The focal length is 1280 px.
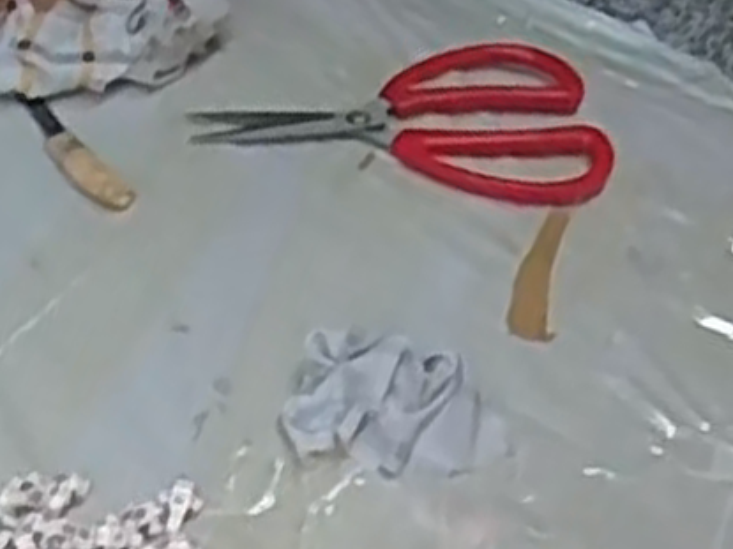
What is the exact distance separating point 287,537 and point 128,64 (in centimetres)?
23.1

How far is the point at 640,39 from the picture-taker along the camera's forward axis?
63.5 cm

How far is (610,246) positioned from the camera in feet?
1.64

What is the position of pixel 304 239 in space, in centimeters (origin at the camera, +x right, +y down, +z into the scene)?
(-2.3, -1.3, 48.3)

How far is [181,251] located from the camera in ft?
1.54

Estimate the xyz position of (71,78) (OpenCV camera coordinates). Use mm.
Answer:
(-119, -79, 520)

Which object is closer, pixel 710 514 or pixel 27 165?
pixel 710 514

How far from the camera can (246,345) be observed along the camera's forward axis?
1.431 ft

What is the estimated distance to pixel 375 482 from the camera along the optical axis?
39.8 cm

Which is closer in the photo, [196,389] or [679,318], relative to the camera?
[196,389]

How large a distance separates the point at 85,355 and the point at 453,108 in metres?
0.20

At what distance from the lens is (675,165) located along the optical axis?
0.54 metres

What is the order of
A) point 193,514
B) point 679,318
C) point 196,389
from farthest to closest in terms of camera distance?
point 679,318 → point 196,389 → point 193,514

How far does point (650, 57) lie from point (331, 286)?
0.24 m

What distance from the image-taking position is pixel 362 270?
0.47 metres

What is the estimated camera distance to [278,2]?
59.7 cm

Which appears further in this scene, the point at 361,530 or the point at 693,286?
the point at 693,286

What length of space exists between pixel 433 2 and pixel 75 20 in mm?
185

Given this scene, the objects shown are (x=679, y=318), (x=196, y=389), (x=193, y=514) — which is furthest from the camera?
(x=679, y=318)

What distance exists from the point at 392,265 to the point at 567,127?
0.12m

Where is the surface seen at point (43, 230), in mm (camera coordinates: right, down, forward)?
(-118, -16, 466)

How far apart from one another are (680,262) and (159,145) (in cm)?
20.8

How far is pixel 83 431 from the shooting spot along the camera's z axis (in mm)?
399
